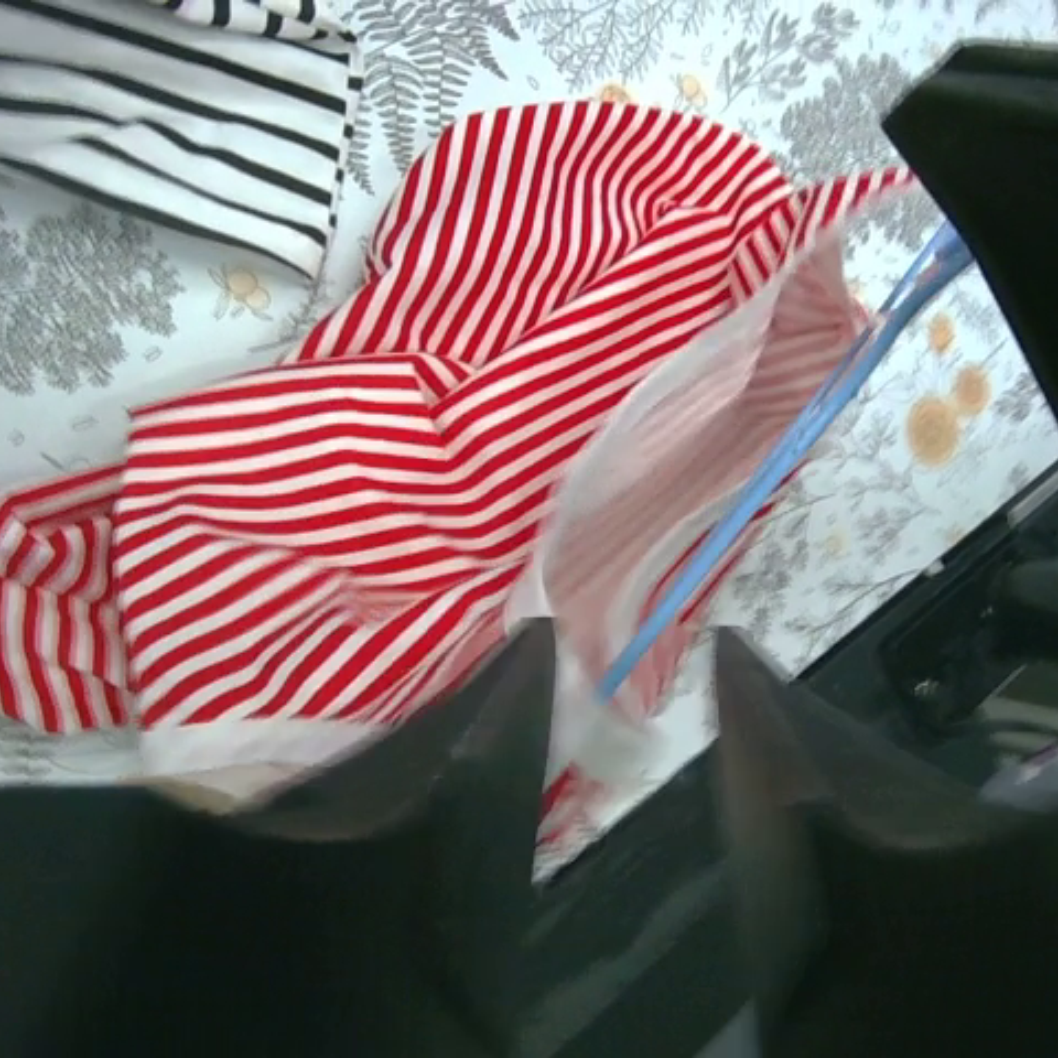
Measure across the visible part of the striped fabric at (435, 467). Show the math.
True size ≈ 34.3 cm
Endpoints: (108, 722), (792, 190)
Size in the image = √((792 - 108)² + (722 - 190)²) = 867 px
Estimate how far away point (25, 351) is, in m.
0.28
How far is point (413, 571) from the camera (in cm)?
29.1
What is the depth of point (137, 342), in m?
0.30
